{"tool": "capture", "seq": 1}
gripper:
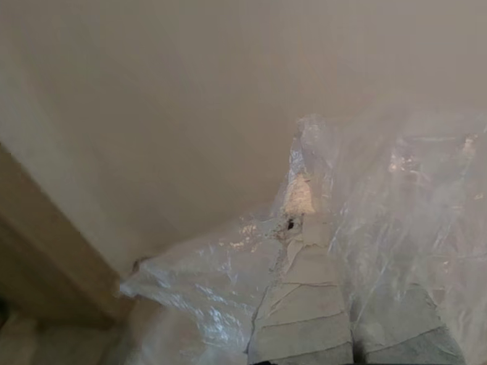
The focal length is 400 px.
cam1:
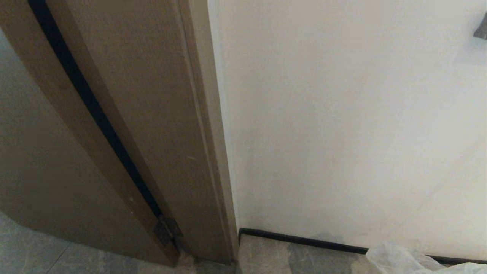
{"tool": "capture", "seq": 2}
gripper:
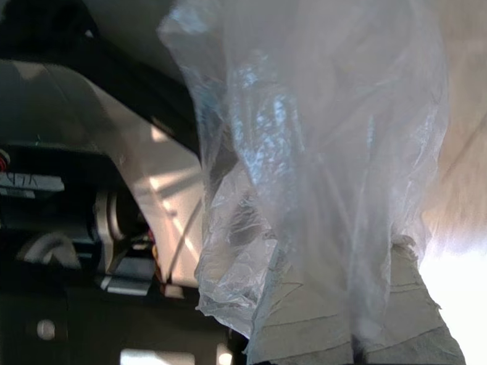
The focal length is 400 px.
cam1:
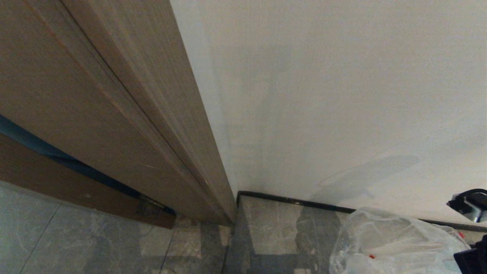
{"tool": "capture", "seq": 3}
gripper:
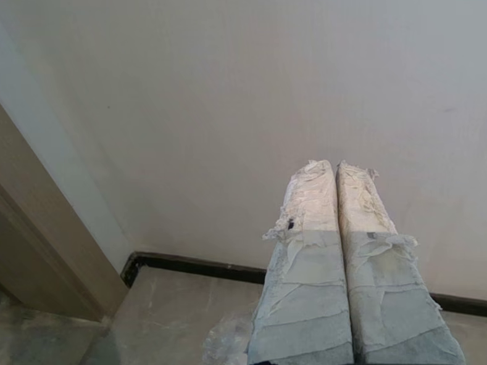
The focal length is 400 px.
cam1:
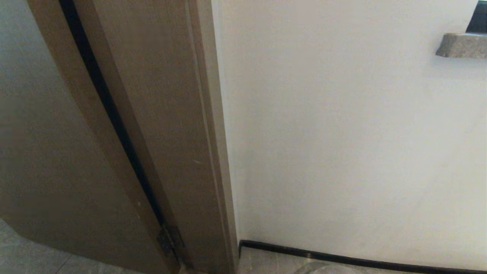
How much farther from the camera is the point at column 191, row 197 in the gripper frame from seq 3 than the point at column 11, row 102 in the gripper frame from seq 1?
0.130 m
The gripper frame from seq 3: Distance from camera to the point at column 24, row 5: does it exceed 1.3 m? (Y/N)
N
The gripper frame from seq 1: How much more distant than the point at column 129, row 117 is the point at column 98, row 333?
0.259 m
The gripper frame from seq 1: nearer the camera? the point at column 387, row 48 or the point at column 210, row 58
the point at column 387, row 48
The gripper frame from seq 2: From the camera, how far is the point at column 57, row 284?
0.321 m
